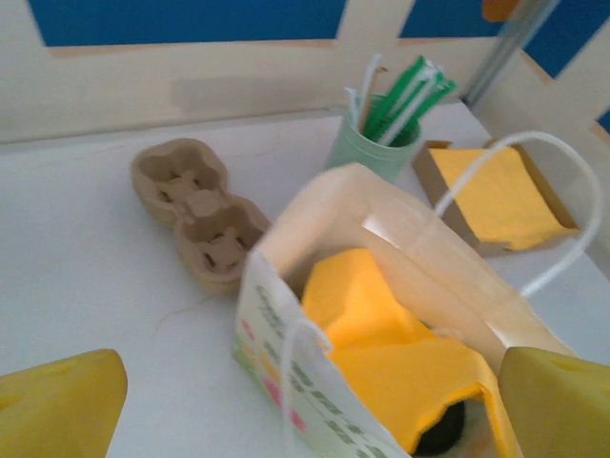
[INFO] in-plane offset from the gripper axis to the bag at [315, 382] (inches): 0.1 right, 4.4 down
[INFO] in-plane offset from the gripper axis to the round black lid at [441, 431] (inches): 4.3 right, 8.2 down
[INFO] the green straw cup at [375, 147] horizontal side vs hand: right
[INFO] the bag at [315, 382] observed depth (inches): 9.0
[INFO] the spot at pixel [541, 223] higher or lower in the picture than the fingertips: higher
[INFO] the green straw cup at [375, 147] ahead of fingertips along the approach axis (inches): 15.3
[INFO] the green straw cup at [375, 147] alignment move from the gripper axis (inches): 3.2 right, 1.5 down
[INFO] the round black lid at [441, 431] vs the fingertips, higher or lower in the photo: lower
